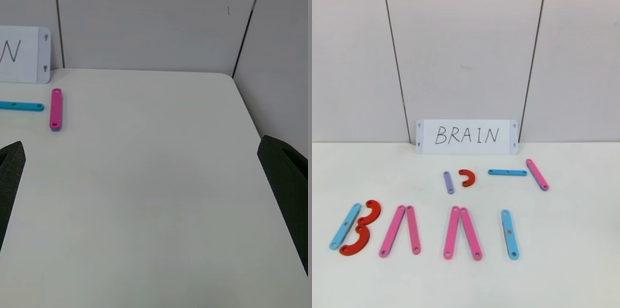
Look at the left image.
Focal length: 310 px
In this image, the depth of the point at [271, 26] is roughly 58.9 centimetres.
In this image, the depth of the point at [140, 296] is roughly 33.4 centimetres.
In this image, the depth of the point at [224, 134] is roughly 57.0 centimetres.
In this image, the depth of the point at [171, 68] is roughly 72.4 centimetres.
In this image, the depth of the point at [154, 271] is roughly 35.8 centimetres.
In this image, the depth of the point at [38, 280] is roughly 33.3 centimetres.
